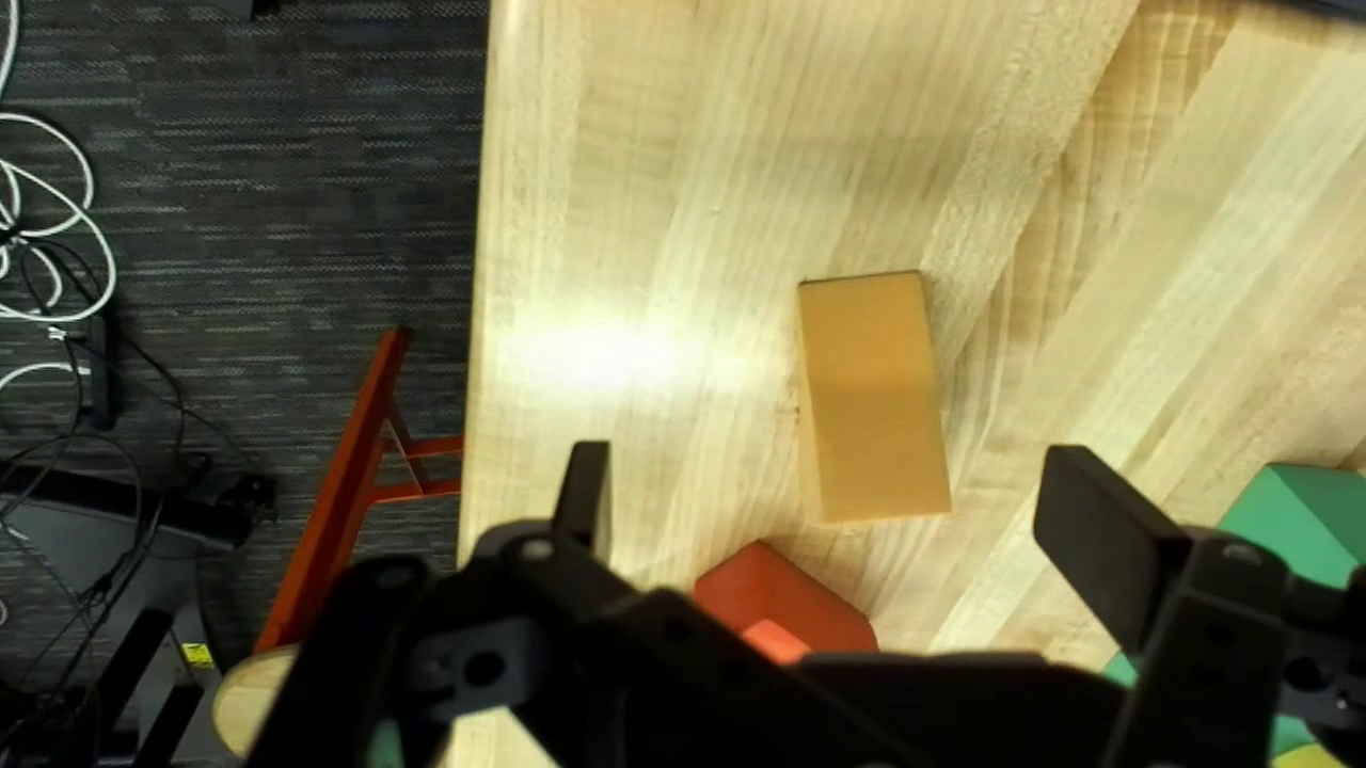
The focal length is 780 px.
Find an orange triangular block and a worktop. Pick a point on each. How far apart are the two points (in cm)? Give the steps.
Orange triangular block: pixel (880, 404), depth: about 23.2 cm
Worktop: pixel (684, 161), depth: about 22.0 cm
Difference across the image: about 9.0 cm
Depth difference = 23.2 - 22.0 = 1.2 cm
Straight-line distance = sqrt(difference across the image^2 + depth difference^2) = sqrt(9.0^2 + 1.2^2) = 9.1 cm
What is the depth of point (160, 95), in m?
1.079
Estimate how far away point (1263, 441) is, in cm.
28.1
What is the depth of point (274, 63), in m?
1.063
